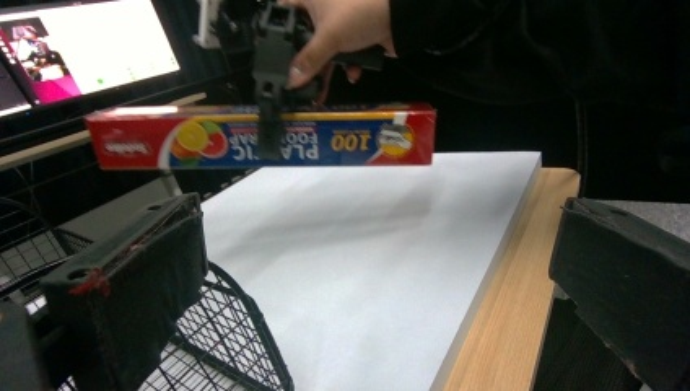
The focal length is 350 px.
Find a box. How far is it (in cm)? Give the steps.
Pixel: (173, 137)
Endpoints: (92, 138), (433, 135)
Span in the image = √((433 − 92)² + (138 − 135)²) = 341 px
Actual span ≈ 34.8 cm
Depth = focal length × actual span ÷ span in the image = 350 × 34.8 ÷ 341 = 35.7 cm
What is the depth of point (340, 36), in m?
0.300
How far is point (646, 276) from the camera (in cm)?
6.5
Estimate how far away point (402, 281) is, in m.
0.324
